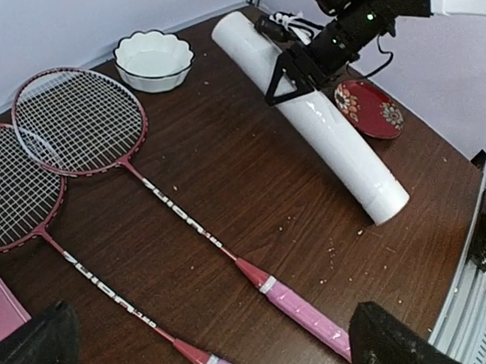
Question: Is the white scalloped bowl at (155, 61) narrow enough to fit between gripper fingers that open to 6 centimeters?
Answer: No

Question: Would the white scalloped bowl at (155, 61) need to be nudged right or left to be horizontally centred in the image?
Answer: Right

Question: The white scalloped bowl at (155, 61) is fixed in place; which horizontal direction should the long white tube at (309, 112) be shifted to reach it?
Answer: Left

